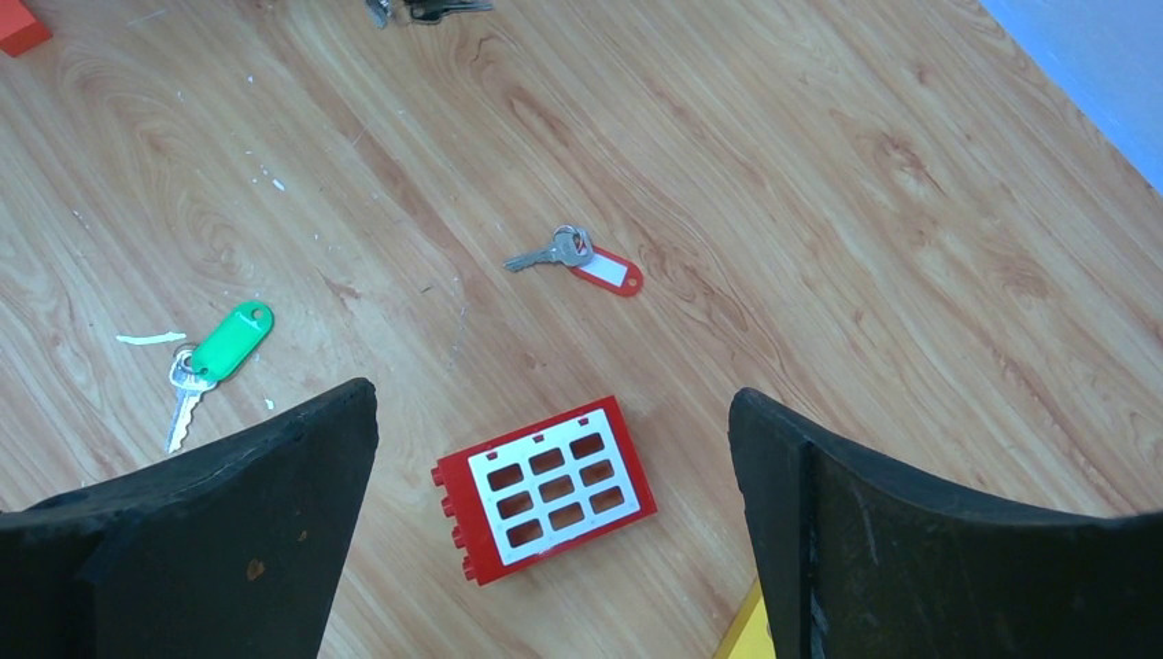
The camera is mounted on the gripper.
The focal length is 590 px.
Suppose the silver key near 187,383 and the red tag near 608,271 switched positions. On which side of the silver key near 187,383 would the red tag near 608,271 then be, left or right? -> left
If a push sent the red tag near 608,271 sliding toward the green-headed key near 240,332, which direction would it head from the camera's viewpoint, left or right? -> left
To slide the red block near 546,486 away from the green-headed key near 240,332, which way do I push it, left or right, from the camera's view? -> right
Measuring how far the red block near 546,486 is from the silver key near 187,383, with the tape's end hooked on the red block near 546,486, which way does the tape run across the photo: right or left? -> left
